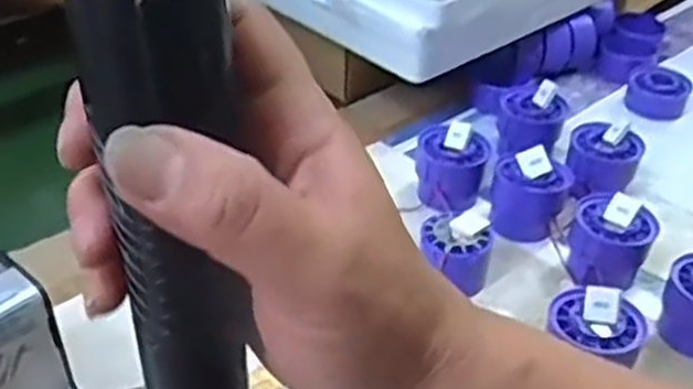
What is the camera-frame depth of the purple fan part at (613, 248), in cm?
56.3
